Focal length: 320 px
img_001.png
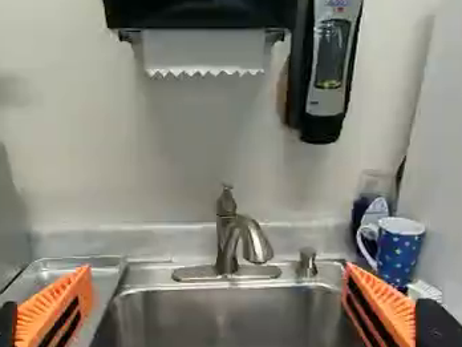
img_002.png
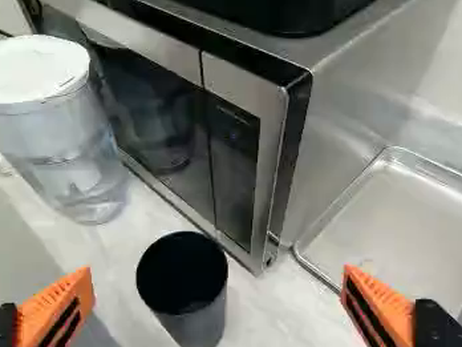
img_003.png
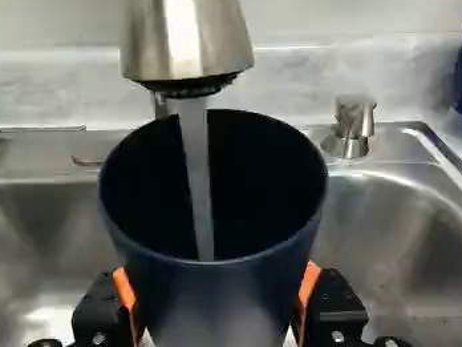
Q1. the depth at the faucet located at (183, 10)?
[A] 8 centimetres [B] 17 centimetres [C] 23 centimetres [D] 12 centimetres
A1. [D]

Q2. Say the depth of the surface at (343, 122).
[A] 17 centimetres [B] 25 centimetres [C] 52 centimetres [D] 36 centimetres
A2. [D]

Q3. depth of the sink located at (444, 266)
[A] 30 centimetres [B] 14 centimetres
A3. [A]

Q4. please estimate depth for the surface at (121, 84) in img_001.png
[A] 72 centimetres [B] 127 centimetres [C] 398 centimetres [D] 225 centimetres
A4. [A]

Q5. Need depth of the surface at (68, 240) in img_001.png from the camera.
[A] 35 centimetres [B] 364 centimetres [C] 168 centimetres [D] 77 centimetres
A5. [D]

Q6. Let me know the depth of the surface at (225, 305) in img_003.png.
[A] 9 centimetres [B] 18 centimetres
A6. [A]

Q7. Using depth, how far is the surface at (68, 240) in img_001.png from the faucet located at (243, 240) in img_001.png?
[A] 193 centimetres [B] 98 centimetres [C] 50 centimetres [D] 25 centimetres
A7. [C]

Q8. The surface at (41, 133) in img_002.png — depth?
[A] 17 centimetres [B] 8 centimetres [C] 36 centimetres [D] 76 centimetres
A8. [C]

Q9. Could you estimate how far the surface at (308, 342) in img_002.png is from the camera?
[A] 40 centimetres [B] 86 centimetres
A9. [A]

